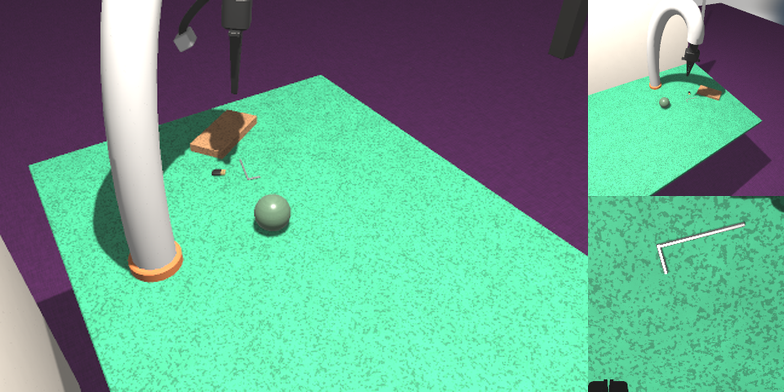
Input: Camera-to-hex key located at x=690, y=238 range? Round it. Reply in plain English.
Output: The distance between the camera and the hex key located at x=690, y=238 comes out to 0.28 meters.
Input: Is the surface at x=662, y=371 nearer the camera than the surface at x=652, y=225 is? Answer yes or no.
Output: No.
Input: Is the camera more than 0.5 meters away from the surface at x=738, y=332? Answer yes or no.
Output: No.
